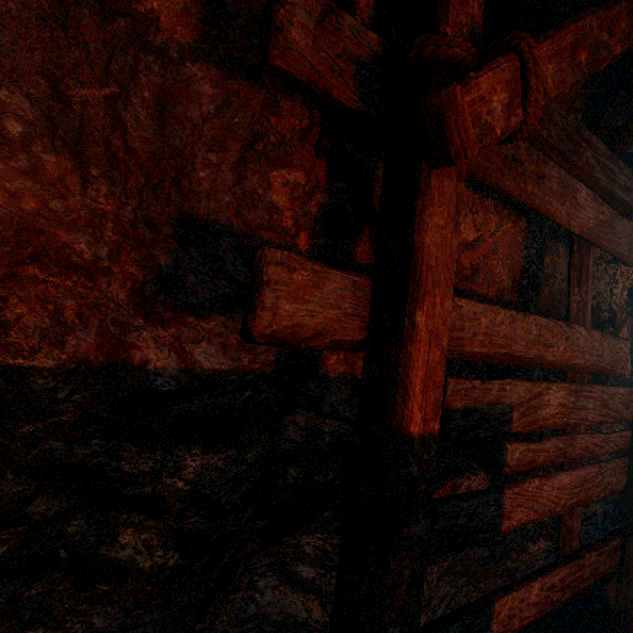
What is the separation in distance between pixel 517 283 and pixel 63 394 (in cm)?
247

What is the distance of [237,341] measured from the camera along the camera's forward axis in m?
1.64

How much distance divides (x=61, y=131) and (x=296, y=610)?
221 centimetres

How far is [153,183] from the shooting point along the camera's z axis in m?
1.49

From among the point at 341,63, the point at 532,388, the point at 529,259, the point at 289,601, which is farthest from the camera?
the point at 529,259

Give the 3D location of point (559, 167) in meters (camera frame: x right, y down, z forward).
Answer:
(1.15, -0.69, 2.12)

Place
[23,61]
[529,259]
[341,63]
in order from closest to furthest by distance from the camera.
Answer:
[23,61], [341,63], [529,259]

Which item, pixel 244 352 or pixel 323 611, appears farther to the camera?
pixel 323 611

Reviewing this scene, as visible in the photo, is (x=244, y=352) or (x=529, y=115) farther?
(x=244, y=352)

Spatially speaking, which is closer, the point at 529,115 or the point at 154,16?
the point at 529,115

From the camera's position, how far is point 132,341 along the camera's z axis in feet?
5.00

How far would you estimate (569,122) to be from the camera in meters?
2.16

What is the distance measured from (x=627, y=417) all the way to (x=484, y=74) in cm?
266

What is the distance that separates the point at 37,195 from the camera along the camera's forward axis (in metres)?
1.29

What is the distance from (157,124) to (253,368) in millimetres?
812

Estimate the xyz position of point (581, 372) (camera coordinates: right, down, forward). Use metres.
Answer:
(1.49, 0.32, 2.43)

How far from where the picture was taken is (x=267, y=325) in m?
1.24

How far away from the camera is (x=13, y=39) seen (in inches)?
48.3

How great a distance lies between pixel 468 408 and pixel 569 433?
103cm

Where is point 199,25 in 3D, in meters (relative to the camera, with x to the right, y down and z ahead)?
(-0.32, -0.83, 1.47)

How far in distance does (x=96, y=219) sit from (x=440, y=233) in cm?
97

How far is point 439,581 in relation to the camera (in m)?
3.05

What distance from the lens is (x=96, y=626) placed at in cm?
162
